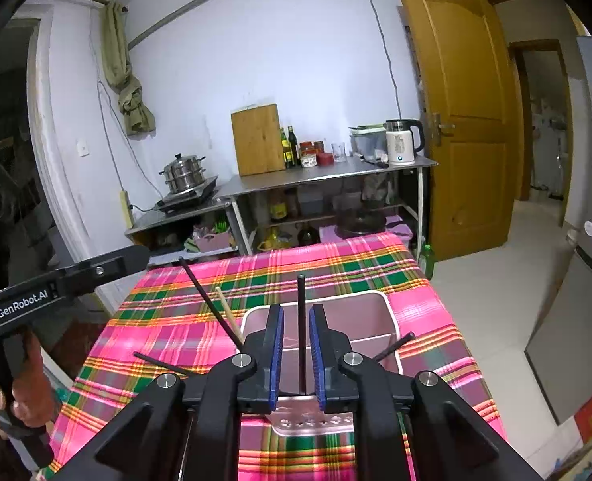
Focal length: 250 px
If I'm looking through this camera, how far away is the plaid-covered table @ (335, 271), in cm? Answer in JSON.
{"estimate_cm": 52.7}
distance from camera to the spot at pixel (474, 107), in cm? Answer in JSON.
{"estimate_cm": 102.8}
How far is the steel counter @ (327, 173) from where the picture was taken, in cm? Answer in JSON.
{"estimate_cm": 124.5}
delta depth the spot at pixel (125, 87) vs the spot at pixel (299, 417), in cm? Answer in JSON.
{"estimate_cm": 94.8}
ok so the pink holder @ (391, 326) and the spot at pixel (198, 369), which one is further away from the camera in this shot
Answer in JSON.
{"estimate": "spot at pixel (198, 369)"}
Estimate depth: the spot at pixel (405, 195). Answer in cm. Answer in JSON.
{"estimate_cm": 151.8}
